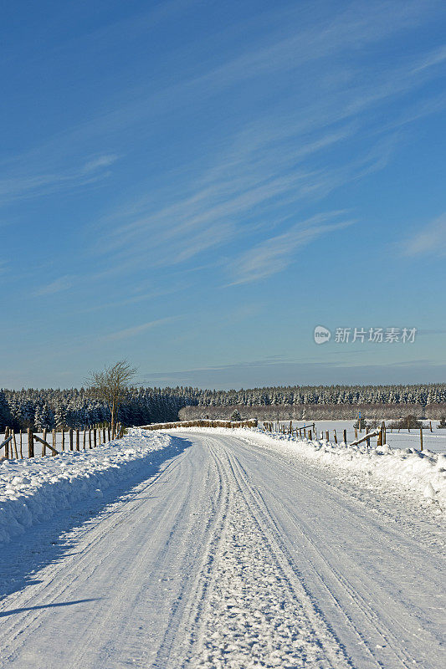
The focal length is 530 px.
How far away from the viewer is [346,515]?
33.2 ft

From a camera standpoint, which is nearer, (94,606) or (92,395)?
(94,606)

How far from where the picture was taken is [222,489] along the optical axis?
1374 centimetres

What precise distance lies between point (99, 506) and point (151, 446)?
24.3 meters

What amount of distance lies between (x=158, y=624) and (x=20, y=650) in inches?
46.8

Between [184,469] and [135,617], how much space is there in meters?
14.9

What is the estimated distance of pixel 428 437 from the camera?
5725 centimetres

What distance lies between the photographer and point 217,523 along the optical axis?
9461 mm

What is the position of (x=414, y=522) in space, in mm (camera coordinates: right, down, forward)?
(3421, 3353, 9438)

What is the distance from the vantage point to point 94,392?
2459 inches

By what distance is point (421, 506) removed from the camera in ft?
36.2

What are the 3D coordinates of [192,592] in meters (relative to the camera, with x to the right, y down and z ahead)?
(-0.33, 2.80, 5.73)

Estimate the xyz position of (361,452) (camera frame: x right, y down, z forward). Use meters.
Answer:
(5.99, 5.14, 22.95)

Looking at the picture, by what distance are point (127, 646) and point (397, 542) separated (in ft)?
16.2

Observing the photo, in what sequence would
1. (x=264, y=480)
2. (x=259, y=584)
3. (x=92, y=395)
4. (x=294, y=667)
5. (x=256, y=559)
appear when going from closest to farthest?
(x=294, y=667) < (x=259, y=584) < (x=256, y=559) < (x=264, y=480) < (x=92, y=395)

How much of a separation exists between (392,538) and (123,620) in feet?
15.9

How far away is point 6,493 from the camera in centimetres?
1069

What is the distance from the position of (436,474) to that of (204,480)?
21.5 ft

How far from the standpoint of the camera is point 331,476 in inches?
687

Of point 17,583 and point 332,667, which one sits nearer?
point 332,667

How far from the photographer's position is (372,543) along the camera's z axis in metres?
7.88

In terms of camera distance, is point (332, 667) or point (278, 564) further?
point (278, 564)

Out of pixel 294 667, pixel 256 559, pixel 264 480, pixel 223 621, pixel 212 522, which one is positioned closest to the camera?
pixel 294 667
